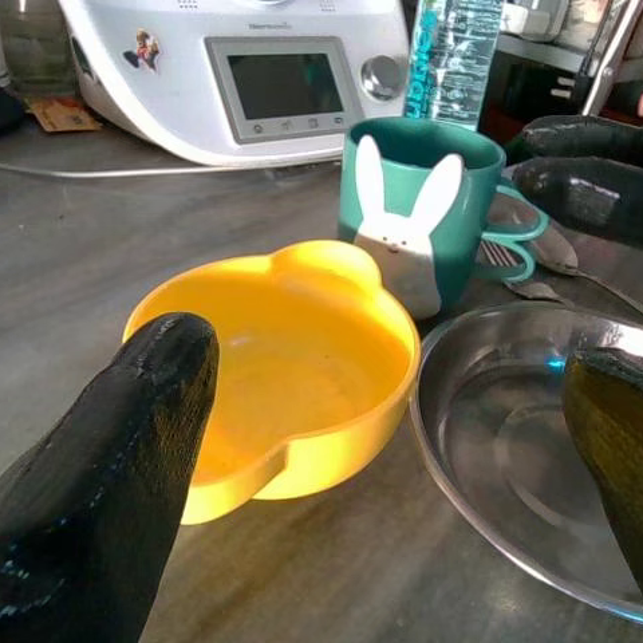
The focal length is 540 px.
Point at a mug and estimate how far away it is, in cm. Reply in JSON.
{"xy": [421, 180], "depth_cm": 23.9}
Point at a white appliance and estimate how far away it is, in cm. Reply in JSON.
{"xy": [233, 83], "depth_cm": 41.0}
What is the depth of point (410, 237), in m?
0.25
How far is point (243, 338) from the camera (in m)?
0.24
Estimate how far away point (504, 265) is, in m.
0.30
